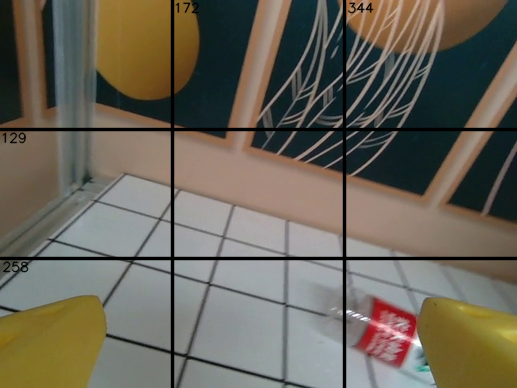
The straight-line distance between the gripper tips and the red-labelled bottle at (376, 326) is 29 centimeters.
